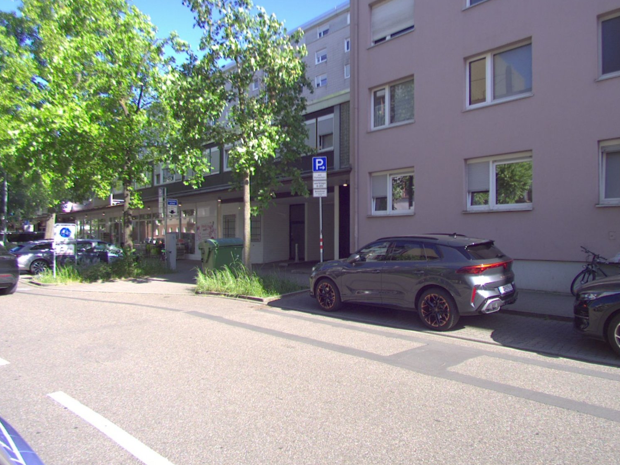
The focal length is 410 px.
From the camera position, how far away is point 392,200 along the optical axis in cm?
1315

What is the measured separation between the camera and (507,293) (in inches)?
265

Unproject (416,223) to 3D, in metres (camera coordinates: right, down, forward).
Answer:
(3.19, -0.26, 12.19)

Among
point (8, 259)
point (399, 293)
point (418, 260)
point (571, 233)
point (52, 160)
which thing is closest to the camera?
point (399, 293)

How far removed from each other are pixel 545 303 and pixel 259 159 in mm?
7761

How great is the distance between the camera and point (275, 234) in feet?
76.2

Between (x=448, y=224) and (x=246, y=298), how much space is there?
19.4 ft

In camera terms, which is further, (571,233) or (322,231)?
(322,231)

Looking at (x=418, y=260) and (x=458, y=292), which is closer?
(x=458, y=292)

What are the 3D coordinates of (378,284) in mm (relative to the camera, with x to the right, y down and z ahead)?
(1305, 947, 7763)

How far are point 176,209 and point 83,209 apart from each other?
2030 cm

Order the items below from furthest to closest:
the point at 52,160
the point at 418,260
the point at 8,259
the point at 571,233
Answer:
the point at 52,160, the point at 8,259, the point at 571,233, the point at 418,260

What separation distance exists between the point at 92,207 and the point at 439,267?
110ft

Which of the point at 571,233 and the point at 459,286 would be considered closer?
the point at 459,286

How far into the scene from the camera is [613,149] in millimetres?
8740

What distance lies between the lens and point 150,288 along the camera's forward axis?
14.1 metres

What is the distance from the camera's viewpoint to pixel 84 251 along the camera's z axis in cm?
1941

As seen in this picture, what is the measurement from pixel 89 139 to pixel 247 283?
312 inches

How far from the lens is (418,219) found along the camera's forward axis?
39.8ft

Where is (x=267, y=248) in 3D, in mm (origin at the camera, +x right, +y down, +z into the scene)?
(-2276, 860, 22832)

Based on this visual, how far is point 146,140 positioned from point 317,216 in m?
10.4

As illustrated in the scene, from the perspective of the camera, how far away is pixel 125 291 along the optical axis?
43.9 feet

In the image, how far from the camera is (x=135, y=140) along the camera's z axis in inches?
610
